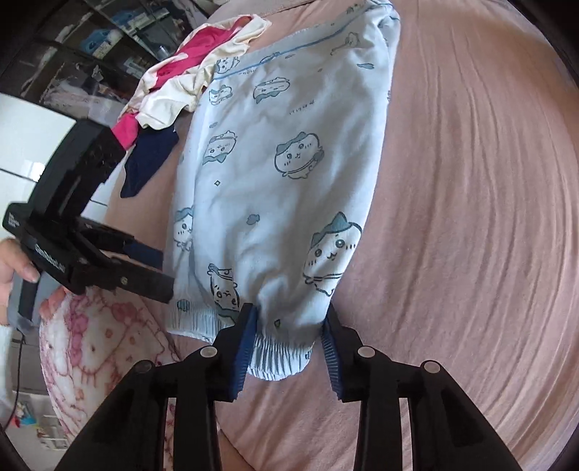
Tell me the distance from the viewpoint to the navy garment located at column 148, row 163. Measure in cm. Digits only.
Answer: 29.6
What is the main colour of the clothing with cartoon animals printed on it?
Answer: Light blue
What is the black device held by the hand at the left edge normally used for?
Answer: It is a gripper used for grasping and moving objects.
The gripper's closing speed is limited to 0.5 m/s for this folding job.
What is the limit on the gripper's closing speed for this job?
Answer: The gripper's closing speed is limited to 0.5 m/s.
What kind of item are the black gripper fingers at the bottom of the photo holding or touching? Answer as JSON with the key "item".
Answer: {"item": "garment"}
